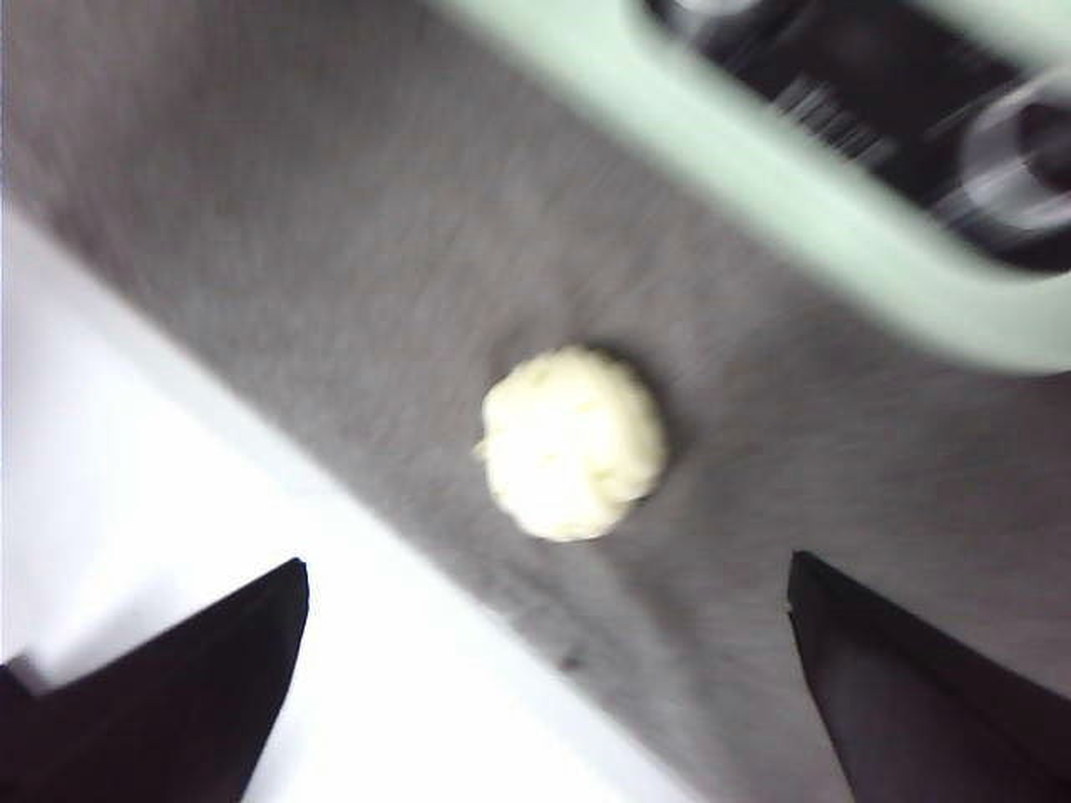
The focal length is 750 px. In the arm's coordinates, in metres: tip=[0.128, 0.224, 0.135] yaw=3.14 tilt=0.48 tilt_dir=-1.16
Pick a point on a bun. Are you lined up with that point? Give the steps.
Bun: at (569, 442)
Where the gripper would land: (616, 525)
Error right in the picture ≈ -0.012 m
Error up in the picture ≈ 0.023 m
Picture right, in the arm's axes = (cos(yaw), sin(yaw)) = (cos(3.14), sin(3.14)) = (-1.000, 0.002)
Picture up, in the arm's axes = (-sin(yaw), cos(yaw)) = (-0.002, -1.000)
Move = error right × picture right + error up × picture up = -0.012 × (-1.000, 0.002) + 0.023 × (-0.002, -1.000) = (0.012, -0.023) m
New position = tip + move = (0.128, 0.224) + (0.012, -0.023) = (0.140, 0.201) m
Distance to move = √(0.012² + (-0.023)²) = 0.026 m
Lined up (within 0.02 m)? 0.026 ≥ 0.02, so no
